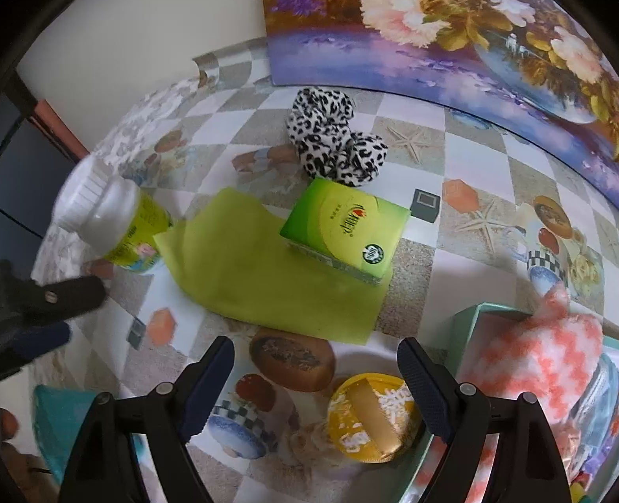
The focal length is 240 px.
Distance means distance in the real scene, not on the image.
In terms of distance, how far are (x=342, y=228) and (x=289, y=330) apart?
0.066 m

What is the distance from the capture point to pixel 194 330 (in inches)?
5.82

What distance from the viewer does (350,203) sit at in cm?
13.7

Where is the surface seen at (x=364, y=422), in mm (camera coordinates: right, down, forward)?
(27, 83, 95)

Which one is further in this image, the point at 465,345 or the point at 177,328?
the point at 177,328

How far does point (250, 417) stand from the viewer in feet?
0.388

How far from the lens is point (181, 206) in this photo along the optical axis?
0.198 meters

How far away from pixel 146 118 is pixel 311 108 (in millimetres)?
386

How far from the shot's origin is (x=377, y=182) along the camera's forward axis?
0.550ft

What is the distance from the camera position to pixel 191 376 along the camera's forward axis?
7.2 cm

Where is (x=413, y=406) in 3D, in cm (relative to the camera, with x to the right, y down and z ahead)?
(5.1, 7.5, 9.3)

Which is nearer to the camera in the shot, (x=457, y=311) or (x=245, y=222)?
(x=457, y=311)

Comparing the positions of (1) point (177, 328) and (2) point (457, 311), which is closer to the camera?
(2) point (457, 311)

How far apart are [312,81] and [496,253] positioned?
0.859 feet

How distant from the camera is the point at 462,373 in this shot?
0.103m

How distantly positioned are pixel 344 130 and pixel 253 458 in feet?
0.779

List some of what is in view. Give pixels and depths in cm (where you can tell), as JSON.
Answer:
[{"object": "flower painting", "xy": [447, 46]}, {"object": "box", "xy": [463, 330], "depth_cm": 9.7}, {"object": "white-capped bottle", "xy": [113, 219], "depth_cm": 11.4}]

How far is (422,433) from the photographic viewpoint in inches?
3.74
